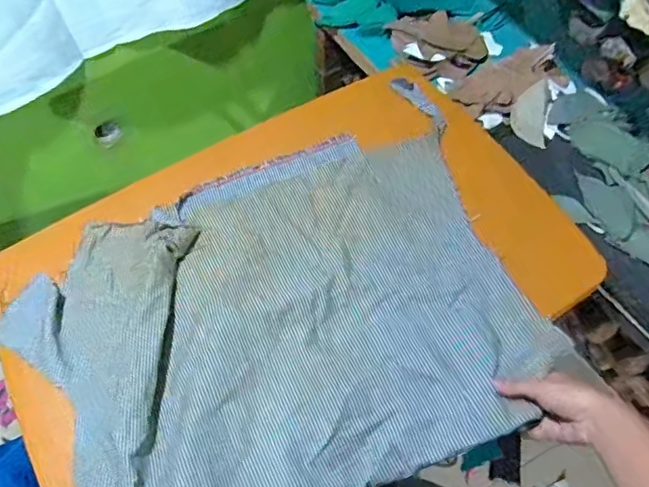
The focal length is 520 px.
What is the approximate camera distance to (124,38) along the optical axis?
1048 millimetres

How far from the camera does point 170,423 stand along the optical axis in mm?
573

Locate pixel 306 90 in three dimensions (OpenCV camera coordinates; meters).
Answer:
(-0.053, -0.404, 1.437)

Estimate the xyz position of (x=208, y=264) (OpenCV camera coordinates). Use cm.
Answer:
(-15.7, 3.0, 69.6)

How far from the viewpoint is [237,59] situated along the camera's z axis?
1.391 m

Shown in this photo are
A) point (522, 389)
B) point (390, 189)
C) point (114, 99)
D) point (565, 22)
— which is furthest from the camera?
point (114, 99)

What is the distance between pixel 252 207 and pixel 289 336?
200mm

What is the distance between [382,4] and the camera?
1071 mm

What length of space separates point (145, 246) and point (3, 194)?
0.817 meters

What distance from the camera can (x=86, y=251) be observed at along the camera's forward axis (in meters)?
0.706

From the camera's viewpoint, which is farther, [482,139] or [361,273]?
[482,139]

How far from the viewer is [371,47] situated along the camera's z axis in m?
1.062

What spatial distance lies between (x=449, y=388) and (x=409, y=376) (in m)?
0.048

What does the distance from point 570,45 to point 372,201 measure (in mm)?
582

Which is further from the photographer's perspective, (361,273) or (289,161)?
(289,161)

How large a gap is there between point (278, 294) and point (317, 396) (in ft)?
0.467

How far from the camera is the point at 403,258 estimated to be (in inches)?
27.14

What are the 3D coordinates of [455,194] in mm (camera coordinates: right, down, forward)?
(182, -66, 753)

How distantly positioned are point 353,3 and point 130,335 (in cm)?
81.1

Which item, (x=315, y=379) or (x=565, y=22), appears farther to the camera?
(x=565, y=22)

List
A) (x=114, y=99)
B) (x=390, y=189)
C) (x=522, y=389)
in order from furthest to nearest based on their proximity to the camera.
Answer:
(x=114, y=99)
(x=390, y=189)
(x=522, y=389)

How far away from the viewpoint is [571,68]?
1.031 meters

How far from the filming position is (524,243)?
2.518 ft
